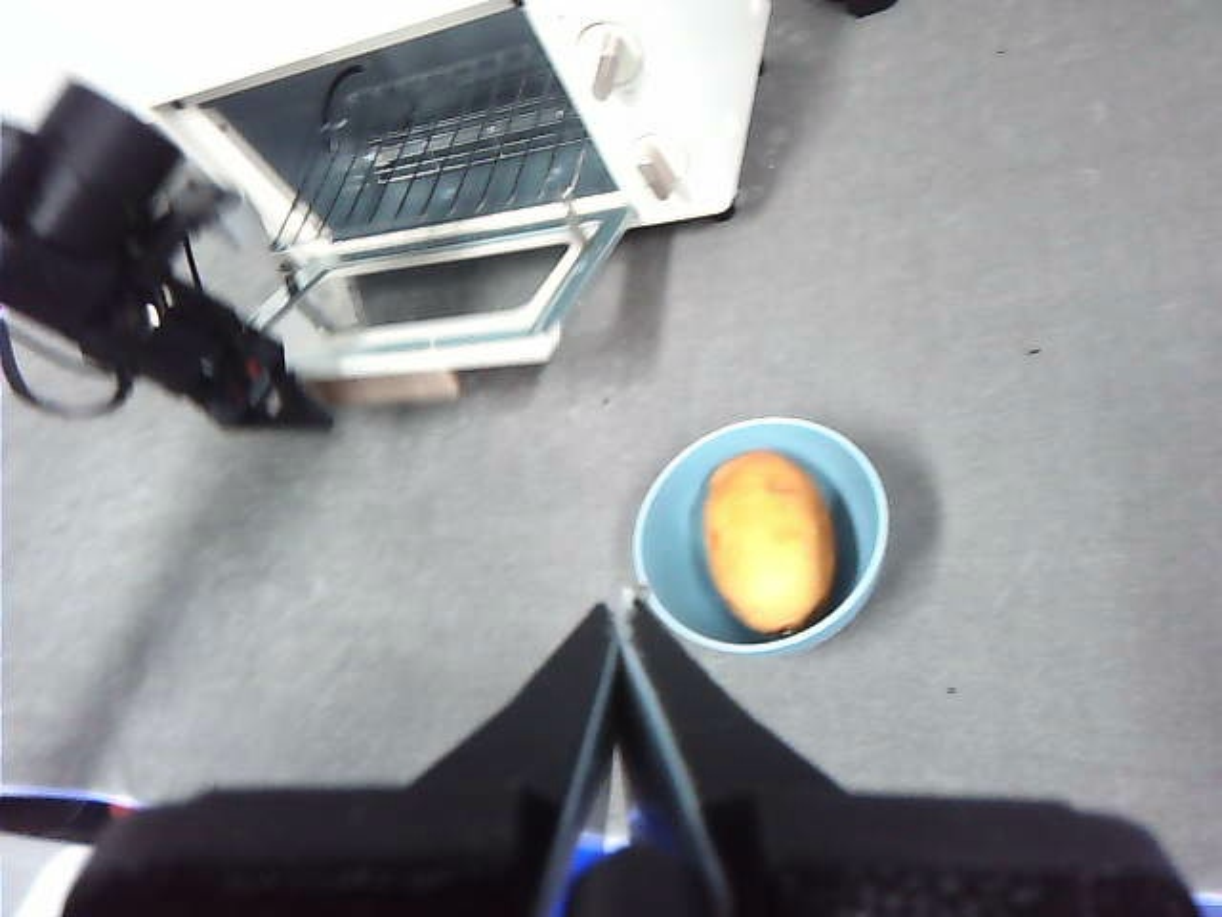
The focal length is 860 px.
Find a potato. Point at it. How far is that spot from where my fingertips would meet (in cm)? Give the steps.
Where the fingertips would meet: at (625, 621), depth ≈ 13.4 cm
Potato: at (770, 537), depth ≈ 39.0 cm
Ahead = object depth - fingertip depth = 39.0 - 13.4 = 25.6 cm
Right of the fingertips ≈ 6.5 cm
Down from the fingertips ≈ 1.1 cm
Distance = √(ahead² + right² + down²) = √(25.6² + 6.5² + 1.1²) = 26.4 cm
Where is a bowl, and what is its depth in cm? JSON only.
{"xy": [669, 553], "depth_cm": 43.7}
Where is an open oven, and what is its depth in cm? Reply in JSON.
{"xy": [669, 75], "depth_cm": 47.6}
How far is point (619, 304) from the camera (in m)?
0.592
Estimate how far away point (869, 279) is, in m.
0.520
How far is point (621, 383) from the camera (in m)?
0.556
